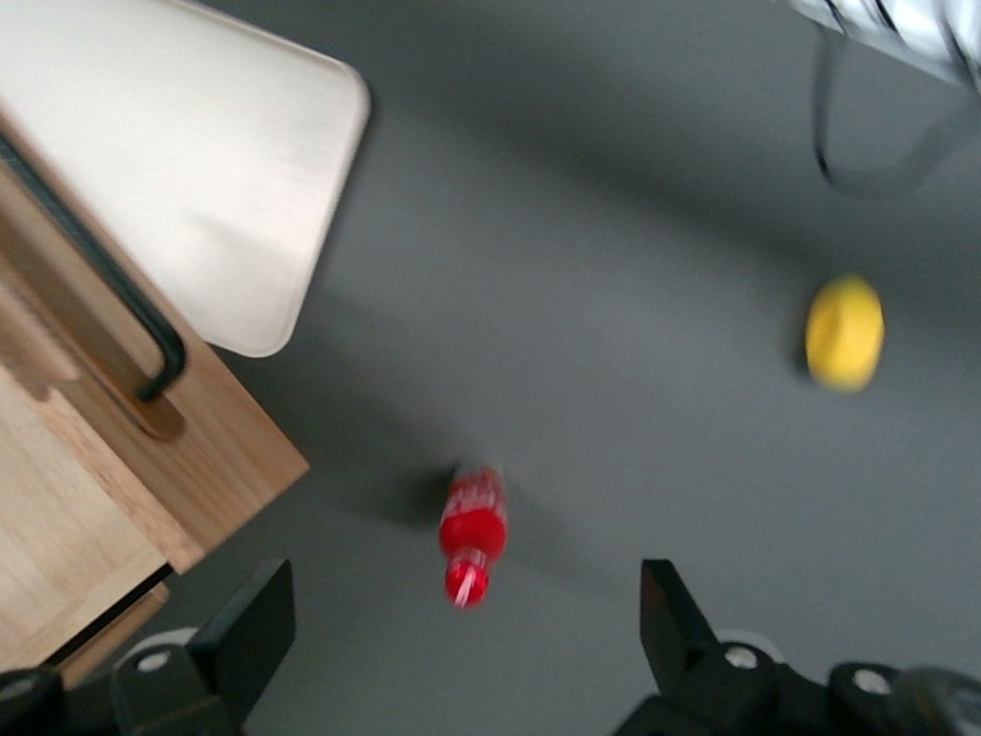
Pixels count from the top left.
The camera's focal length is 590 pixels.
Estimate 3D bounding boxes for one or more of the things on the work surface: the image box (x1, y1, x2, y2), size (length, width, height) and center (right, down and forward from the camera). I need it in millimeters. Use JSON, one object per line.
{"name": "red bottle", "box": [440, 466, 507, 609], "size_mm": [46, 43, 186], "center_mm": [-12, 119, 470]}
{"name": "yellow lemon", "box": [806, 274, 884, 393], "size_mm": [96, 50, 53], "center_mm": [303, -31, 507]}

